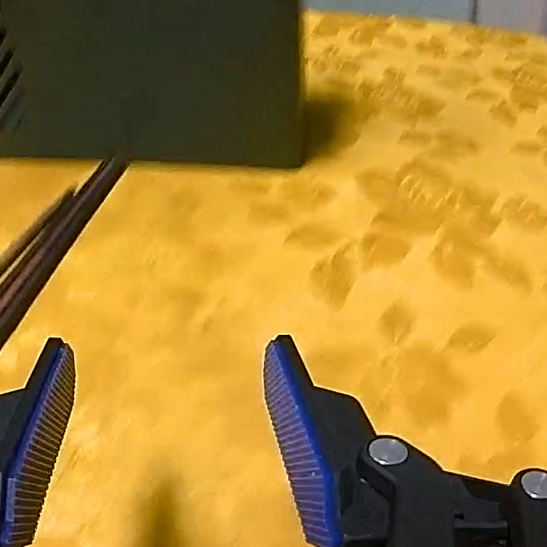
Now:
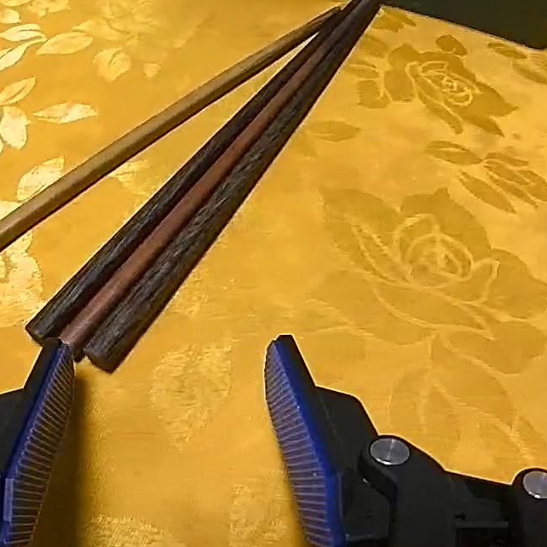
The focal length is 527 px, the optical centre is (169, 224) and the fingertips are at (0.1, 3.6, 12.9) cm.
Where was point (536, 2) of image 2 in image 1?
[272, 128]
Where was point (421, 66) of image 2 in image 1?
[140, 242]
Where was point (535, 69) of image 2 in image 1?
[277, 202]
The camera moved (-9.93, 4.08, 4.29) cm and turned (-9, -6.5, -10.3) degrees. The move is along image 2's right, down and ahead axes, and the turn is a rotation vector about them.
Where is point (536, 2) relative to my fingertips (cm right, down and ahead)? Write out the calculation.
Match in image 1: (272, 128)
Lens distortion: too large to triangulate
Depth by eye ≈ 21.2 cm
Right of the camera ≈ 19.7 cm
Down from the camera ≈ -11.9 cm
Offset = (right, down, depth) - fingertips = (19.7, -11.9, 21.2) - (0.1, 3.6, 12.9) = (19.6, -15.5, 8.3) cm
Between the fingers? no
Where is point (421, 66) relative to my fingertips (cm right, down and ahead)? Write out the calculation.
Match in image 1: (140, 242)
Lens distortion: too large to triangulate
Depth by eye ≈ 21.7 cm
Right of the camera ≈ 11.7 cm
Down from the camera ≈ -7.4 cm
Offset = (right, down, depth) - fingertips = (11.7, -7.4, 21.7) - (0.1, 3.6, 12.9) = (11.6, -11.0, 8.8) cm
Between the fingers? no
